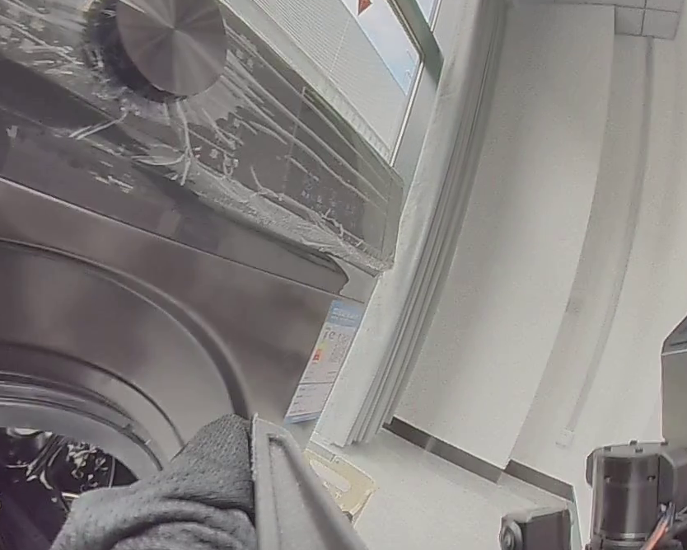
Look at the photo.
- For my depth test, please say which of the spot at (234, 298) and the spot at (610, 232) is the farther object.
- The spot at (610, 232) is deeper.
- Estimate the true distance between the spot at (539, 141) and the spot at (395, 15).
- It's about 1.20 metres.
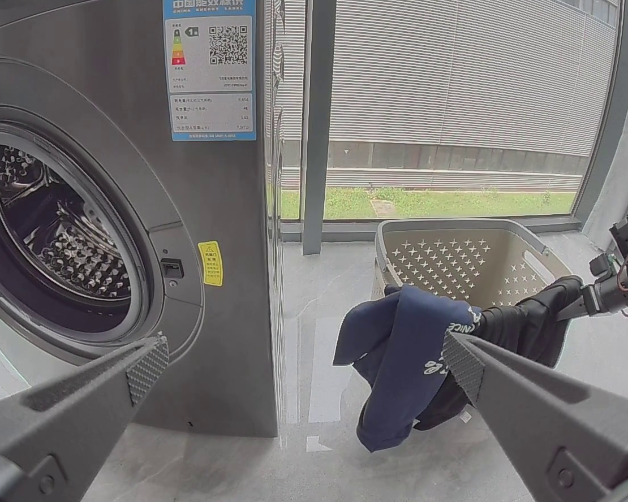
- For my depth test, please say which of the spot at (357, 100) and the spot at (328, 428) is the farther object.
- The spot at (357, 100) is deeper.
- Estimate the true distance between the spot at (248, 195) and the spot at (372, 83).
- It's about 0.85 metres.
